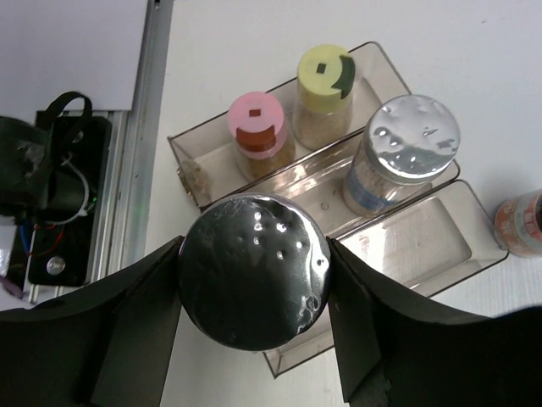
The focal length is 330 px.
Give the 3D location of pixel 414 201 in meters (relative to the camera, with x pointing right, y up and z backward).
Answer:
(0.145, 0.007, -0.334)

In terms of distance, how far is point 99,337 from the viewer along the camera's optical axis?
0.072 meters

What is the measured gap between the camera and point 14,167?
0.259 m

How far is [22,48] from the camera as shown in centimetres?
42.6

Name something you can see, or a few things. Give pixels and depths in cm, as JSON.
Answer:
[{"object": "tray", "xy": [424, 245], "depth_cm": 34.2}]

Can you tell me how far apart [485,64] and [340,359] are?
0.400 m

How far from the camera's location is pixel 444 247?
34.0 cm

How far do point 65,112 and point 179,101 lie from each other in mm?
148

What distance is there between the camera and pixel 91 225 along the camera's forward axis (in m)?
0.372

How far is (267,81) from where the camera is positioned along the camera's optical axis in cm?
39.2

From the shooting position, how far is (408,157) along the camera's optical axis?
0.678 feet

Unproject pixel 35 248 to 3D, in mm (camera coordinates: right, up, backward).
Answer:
(-266, -45, -371)

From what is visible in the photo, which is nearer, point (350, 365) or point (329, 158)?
point (350, 365)

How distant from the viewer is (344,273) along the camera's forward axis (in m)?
0.110

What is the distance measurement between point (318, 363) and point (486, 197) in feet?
0.802

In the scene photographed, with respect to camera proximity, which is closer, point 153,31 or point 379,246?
point 379,246

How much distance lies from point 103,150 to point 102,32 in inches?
6.36

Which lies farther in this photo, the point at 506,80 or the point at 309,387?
the point at 506,80
